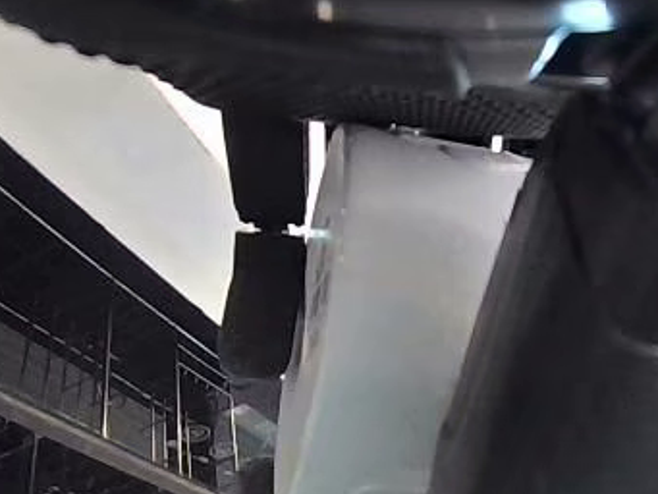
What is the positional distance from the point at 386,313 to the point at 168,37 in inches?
1.73

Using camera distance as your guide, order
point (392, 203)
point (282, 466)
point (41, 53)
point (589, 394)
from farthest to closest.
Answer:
point (41, 53)
point (282, 466)
point (392, 203)
point (589, 394)

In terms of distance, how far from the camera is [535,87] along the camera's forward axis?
5.8 cm

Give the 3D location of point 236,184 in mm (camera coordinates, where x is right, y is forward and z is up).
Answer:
(-20, 140, 14)

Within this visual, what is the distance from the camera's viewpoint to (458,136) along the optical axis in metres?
0.099

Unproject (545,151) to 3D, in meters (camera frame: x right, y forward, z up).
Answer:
(0.022, 0.058, 0.010)

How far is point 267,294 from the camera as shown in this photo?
132 mm

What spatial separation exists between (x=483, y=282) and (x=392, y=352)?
1.7cm

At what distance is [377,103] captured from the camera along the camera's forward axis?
0.264 feet

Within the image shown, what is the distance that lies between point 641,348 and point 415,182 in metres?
0.049

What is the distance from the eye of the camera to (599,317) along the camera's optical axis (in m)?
0.047

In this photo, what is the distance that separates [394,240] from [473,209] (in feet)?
0.043

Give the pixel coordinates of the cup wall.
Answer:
(381, 330)

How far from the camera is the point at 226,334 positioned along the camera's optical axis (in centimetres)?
13.1

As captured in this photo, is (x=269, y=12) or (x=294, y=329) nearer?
(x=269, y=12)

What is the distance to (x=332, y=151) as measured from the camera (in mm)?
103

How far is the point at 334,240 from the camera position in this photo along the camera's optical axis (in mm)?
88

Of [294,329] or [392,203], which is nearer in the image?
[392,203]
